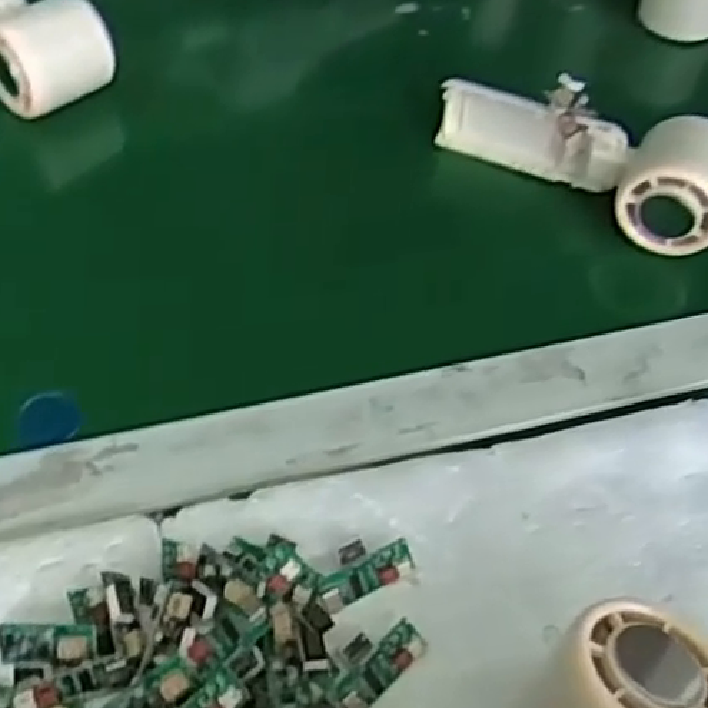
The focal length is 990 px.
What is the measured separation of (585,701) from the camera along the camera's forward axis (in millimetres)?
320

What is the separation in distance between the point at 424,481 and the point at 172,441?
112 millimetres

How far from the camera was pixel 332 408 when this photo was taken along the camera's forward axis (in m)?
0.46

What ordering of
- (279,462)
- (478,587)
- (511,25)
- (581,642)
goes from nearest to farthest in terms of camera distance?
(581,642) → (478,587) → (279,462) → (511,25)

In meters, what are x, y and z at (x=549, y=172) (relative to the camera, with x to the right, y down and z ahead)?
(0.110, -0.102, 0.557)

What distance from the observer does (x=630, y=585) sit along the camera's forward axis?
410 mm

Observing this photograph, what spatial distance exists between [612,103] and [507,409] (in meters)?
0.39

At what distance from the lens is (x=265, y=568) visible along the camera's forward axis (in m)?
0.38

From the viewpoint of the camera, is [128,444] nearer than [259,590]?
No

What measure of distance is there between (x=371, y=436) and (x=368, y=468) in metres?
0.02

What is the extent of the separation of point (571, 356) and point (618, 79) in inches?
13.28

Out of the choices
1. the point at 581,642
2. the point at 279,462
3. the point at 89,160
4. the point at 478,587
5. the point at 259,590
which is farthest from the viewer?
the point at 89,160

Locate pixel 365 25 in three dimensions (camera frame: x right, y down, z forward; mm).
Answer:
(8, -231, 688)

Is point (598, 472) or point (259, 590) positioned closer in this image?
point (259, 590)

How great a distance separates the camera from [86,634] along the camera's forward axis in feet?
1.16

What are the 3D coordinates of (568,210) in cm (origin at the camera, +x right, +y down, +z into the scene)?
(12.3, -8.2, 56.7)

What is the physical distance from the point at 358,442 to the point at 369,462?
1.2 cm

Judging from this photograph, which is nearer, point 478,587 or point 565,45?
point 478,587

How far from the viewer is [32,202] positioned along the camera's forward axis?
0.58 meters

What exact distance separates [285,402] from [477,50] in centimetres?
53.2

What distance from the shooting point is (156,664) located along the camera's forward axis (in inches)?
13.92

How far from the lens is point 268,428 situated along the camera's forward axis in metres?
0.45

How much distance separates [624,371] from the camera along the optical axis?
0.48 m
